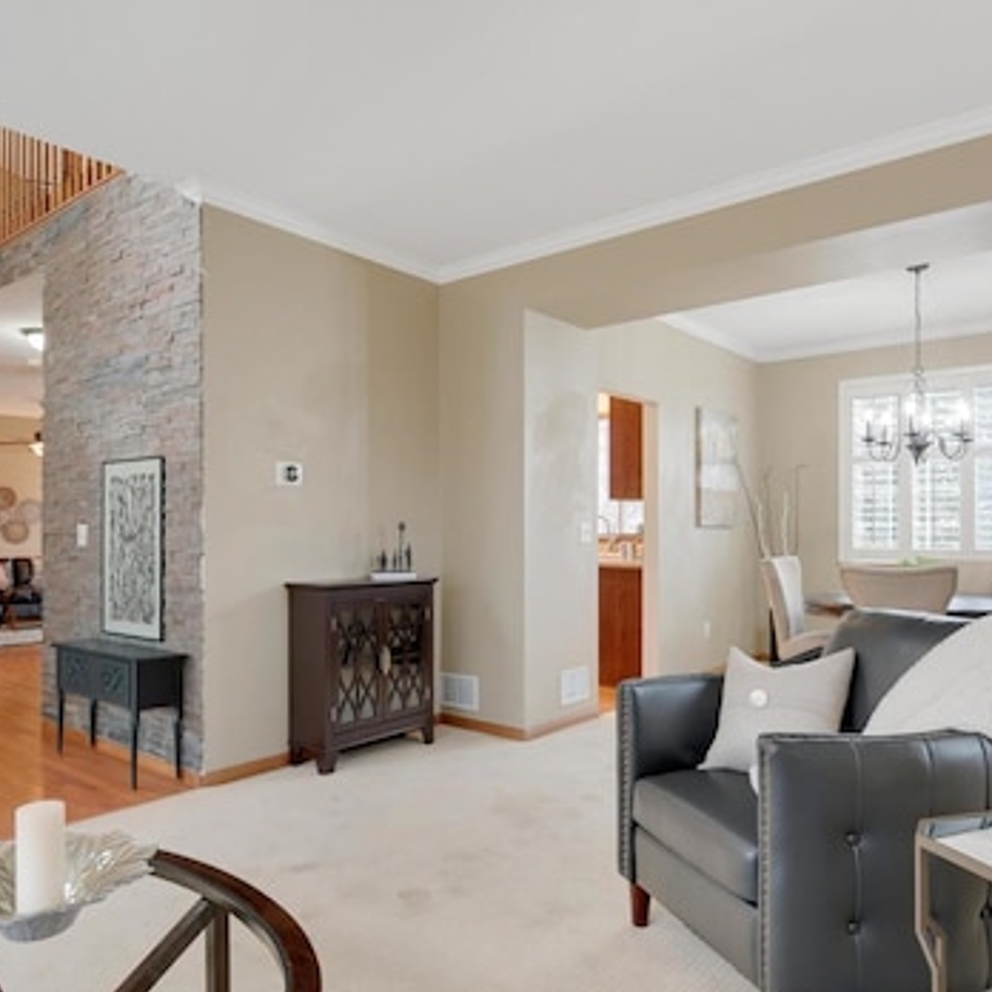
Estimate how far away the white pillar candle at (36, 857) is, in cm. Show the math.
Opposite edges: (39, 800), (39, 914)
True size ≈ 18.5 cm
Size in the image = 914 - 800 = 114 px
Focal length ≈ 850 px
Depth = focal length × true size / size in the image = 850 × 18.5 / 114 = 137.9 cm
